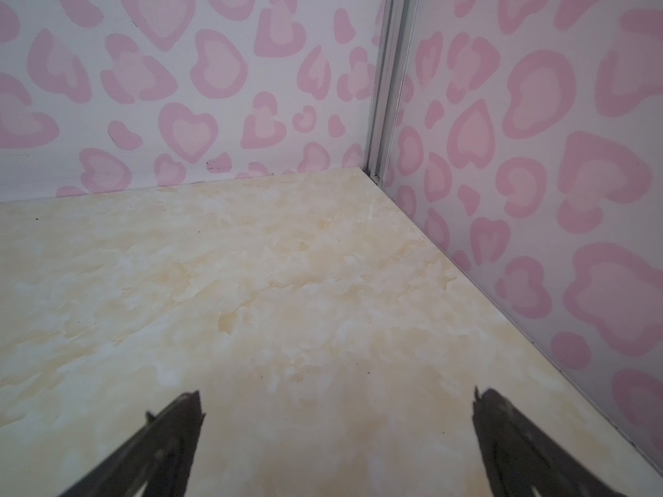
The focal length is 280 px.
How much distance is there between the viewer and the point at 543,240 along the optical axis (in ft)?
0.918

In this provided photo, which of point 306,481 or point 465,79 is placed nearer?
point 306,481

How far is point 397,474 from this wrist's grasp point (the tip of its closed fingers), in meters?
0.111

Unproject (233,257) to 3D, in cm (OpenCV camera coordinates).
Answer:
(-10.2, 0.9, 29.4)

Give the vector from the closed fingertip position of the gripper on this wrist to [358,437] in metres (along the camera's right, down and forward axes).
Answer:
(0.018, 0.063, 0.085)

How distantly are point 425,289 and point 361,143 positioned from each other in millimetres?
311

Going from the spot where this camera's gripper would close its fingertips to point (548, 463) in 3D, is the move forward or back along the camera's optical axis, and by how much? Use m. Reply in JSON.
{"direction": "back", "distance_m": 0.031}

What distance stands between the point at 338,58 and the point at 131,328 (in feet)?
1.341

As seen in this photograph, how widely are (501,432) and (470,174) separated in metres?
0.326

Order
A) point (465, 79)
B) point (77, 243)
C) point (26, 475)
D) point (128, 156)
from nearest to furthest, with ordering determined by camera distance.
point (26, 475) < point (77, 243) < point (465, 79) < point (128, 156)

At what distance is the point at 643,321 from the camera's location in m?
0.218

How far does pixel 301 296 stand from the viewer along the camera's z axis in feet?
0.857

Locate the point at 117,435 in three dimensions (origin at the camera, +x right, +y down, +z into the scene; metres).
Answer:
(-0.130, 0.107, 0.170)

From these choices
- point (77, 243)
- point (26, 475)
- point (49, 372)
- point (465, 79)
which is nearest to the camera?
point (26, 475)

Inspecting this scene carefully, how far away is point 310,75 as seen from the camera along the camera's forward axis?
0.410 m

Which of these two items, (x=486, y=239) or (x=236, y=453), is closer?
(x=236, y=453)

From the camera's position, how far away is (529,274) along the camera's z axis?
11.73 inches

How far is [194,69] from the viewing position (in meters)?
0.358

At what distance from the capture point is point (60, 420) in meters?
0.174

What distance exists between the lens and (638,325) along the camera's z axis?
0.221 meters

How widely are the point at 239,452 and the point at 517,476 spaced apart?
0.152 metres

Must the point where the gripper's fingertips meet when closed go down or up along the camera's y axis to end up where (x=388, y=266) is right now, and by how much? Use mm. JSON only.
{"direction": "up", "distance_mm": 32}

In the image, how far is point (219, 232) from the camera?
32.3 cm

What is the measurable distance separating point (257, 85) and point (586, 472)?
451 mm

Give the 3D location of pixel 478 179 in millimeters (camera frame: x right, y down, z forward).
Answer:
(180, -80, 339)

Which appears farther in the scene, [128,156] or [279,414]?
[128,156]

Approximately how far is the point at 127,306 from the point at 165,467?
20.6 cm
